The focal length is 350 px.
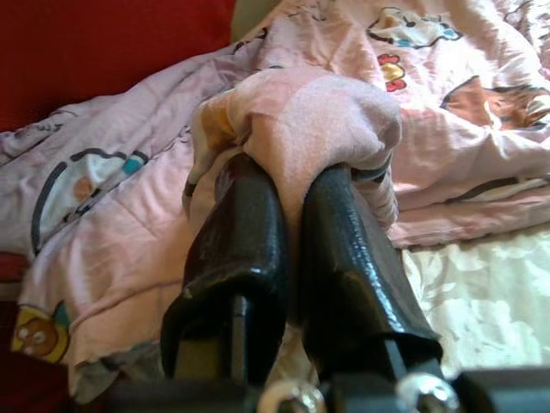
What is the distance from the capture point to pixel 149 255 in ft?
1.32

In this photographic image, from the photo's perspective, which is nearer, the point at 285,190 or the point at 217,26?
the point at 285,190

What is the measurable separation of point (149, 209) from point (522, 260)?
462mm

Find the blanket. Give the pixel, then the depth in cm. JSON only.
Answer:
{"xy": [318, 116], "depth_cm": 7.7}

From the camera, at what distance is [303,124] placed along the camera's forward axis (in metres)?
0.07

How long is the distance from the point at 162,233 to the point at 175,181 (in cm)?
9.0

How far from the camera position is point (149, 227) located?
43.5cm

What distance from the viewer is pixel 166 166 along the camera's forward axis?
50.8 cm

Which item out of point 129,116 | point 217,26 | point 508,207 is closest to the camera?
point 508,207

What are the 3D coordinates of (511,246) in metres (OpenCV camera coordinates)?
(0.291, 0.054, 0.412)

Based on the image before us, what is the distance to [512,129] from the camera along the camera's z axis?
515 mm

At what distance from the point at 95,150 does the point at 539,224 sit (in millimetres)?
596

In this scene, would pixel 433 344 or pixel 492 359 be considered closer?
pixel 433 344

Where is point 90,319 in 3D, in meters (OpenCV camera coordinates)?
(-0.183, 0.119, 0.348)

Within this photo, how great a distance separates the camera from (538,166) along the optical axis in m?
0.42

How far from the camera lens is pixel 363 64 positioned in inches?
25.94

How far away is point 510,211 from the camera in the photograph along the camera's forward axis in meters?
0.41

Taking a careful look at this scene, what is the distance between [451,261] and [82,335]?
1.343 ft
